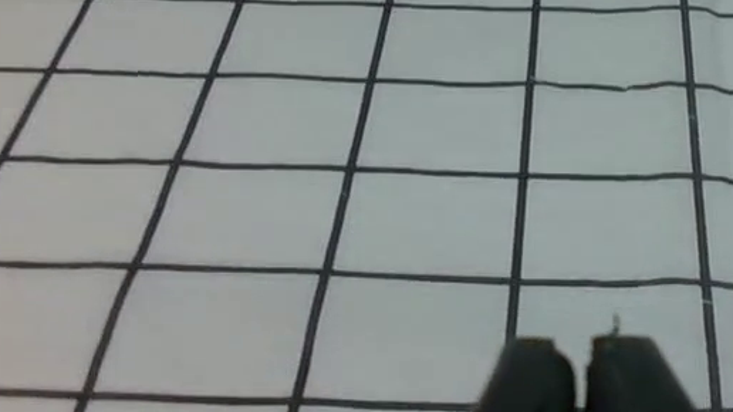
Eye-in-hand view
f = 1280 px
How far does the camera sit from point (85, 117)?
about 375 millimeters
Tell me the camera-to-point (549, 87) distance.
about 369 millimeters
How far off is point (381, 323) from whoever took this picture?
about 312 millimeters
